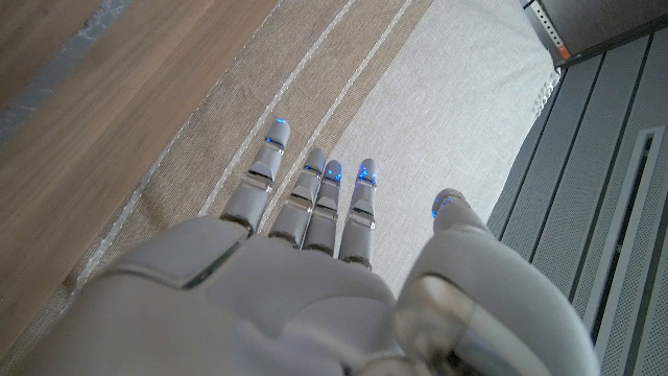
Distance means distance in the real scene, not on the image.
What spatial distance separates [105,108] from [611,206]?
1853 mm

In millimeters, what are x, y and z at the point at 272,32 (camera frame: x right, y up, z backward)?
(-140, 324, -498)

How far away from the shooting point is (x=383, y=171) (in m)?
0.606

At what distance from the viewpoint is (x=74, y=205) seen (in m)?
0.286

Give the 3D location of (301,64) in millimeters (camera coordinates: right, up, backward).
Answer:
(-84, 275, -523)

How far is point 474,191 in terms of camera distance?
0.730 m

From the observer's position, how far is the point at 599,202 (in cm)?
120.3

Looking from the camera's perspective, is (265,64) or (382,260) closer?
(265,64)

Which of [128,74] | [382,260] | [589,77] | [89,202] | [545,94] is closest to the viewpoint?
[128,74]

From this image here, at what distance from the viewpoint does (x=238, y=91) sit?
475 millimetres

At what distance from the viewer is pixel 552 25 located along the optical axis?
1.627 meters

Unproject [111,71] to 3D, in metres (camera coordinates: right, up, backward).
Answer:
(-0.216, 0.109, -0.221)

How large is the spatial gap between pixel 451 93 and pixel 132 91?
732 millimetres

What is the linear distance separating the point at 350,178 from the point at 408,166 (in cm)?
17.9

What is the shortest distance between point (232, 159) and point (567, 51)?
2431 millimetres

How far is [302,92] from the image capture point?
1.723 feet

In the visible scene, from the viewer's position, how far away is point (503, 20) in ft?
2.516

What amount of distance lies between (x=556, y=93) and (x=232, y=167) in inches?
91.23

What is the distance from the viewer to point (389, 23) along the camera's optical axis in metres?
0.606

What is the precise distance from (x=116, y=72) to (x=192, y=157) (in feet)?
0.765

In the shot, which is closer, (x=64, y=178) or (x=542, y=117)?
(x=64, y=178)

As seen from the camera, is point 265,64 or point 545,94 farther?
point 545,94

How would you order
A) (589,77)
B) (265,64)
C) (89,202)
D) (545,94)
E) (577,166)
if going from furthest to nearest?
1. (589,77)
2. (577,166)
3. (545,94)
4. (265,64)
5. (89,202)
